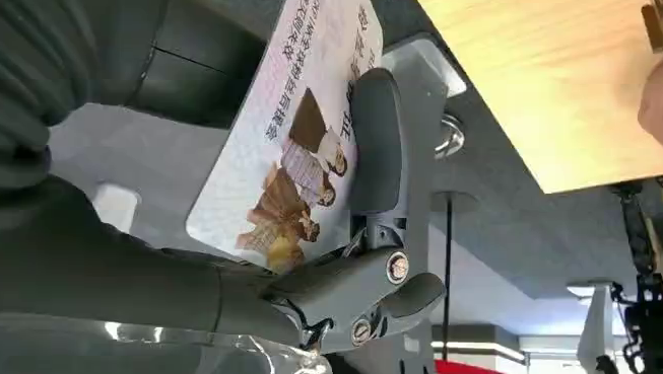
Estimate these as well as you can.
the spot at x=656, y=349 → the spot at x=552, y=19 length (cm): 174.3
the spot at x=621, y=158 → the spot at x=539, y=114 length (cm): 11.8
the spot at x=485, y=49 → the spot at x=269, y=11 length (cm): 108.6
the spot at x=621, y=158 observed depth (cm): 42.2
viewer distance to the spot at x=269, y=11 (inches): 50.5
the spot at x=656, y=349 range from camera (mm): 1518
